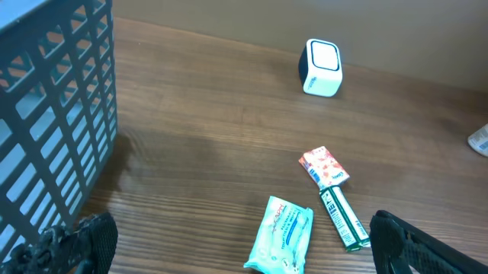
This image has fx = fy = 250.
- the green packet at x=353, y=234 approach-axis distance ahead of gripper (cm): 19
- vertical end effector jog to the green packet at x=353, y=234 in wrist frame (cm; positive means down): 21
- the green packet at x=353, y=234 L/R of the jaws: right
